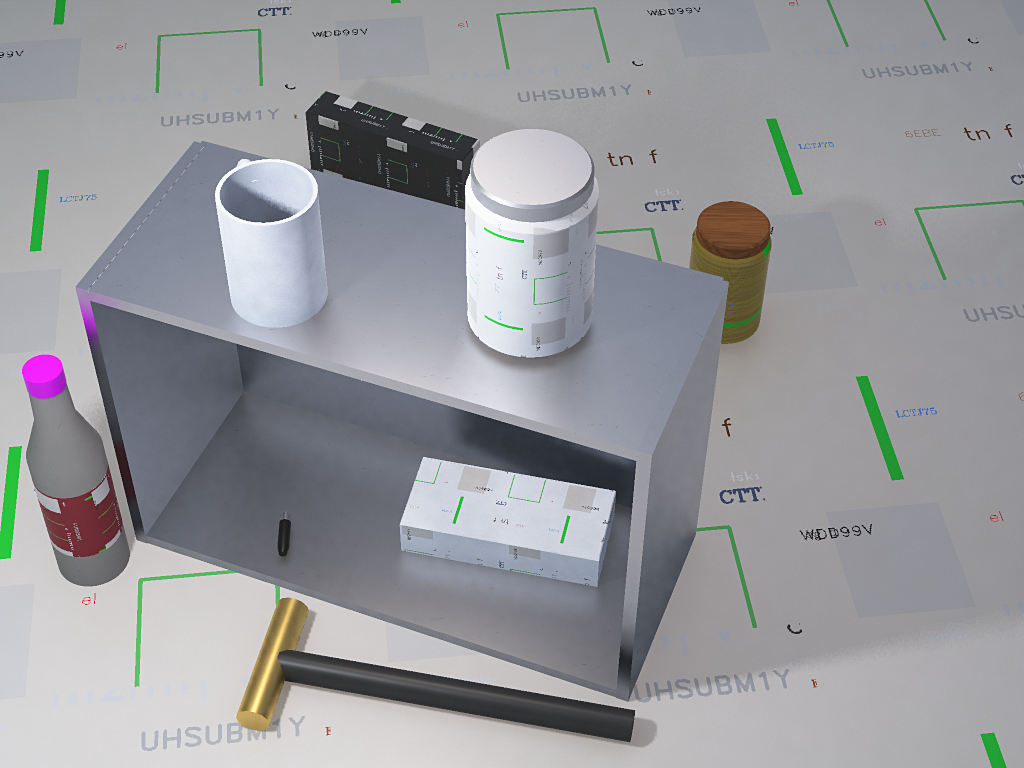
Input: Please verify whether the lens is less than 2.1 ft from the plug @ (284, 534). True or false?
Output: False
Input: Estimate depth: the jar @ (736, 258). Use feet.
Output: The camera is 5.2 ft from the jar @ (736, 258).
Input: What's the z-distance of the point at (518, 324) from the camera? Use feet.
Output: Depth: 3.9 ft.
